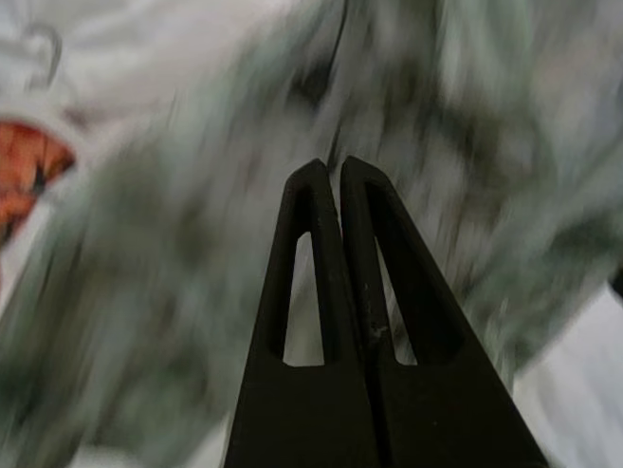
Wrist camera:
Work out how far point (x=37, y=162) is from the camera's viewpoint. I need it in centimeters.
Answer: approximately 83.4 centimeters
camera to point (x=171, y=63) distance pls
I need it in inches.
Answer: approximately 34.9 inches
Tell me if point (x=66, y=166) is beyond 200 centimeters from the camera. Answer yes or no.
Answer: no
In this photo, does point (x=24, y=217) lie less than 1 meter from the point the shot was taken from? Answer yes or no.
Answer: yes
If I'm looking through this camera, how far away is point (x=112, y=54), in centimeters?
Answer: approximately 84.7 centimeters
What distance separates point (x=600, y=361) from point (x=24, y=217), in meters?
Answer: approximately 0.729 meters
